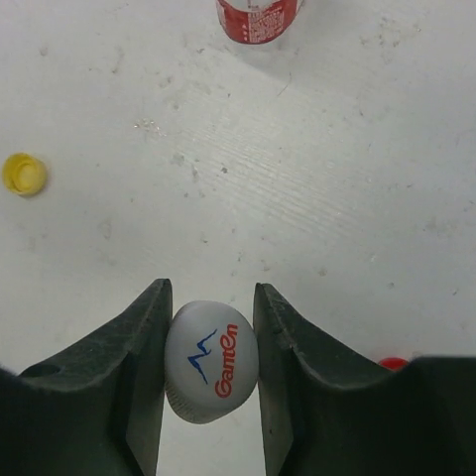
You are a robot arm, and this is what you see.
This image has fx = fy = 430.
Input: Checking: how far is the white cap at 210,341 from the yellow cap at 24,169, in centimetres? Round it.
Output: They're about 25 cm apart.
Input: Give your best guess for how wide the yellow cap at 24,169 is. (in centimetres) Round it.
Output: 3 cm wide.
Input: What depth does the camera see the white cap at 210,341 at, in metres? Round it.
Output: Looks like 0.13 m.
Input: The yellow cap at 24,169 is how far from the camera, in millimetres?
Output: Depth: 319 mm.
